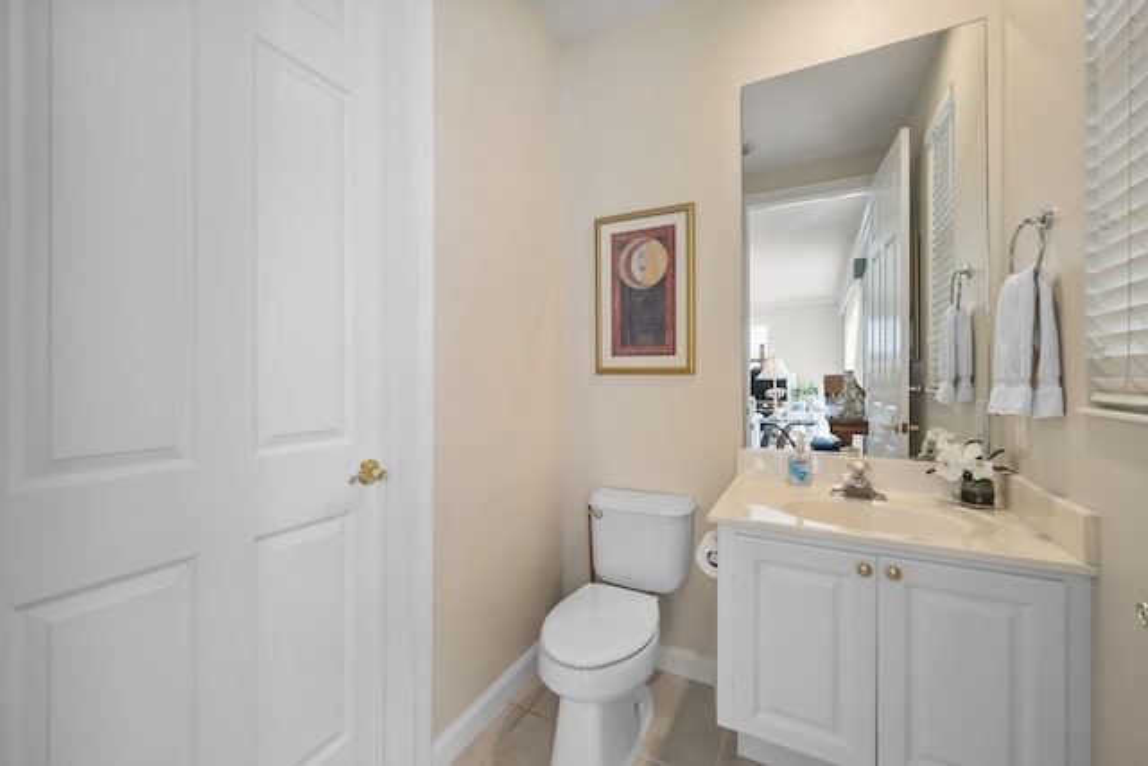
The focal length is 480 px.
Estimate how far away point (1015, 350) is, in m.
1.170
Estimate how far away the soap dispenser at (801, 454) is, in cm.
165.9
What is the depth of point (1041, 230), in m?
1.158
